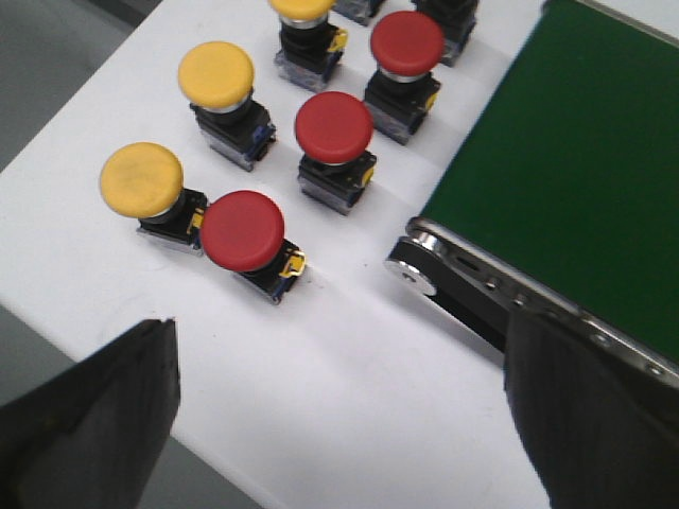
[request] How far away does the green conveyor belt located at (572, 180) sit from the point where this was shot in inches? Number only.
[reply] 9.6
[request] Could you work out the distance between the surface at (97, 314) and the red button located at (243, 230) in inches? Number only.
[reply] 4.9
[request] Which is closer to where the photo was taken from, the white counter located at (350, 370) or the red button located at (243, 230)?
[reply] red button
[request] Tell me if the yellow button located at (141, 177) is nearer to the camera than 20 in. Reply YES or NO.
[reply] YES
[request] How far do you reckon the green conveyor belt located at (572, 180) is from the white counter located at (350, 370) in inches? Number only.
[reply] 5.9
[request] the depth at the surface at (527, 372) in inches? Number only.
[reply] 4.1
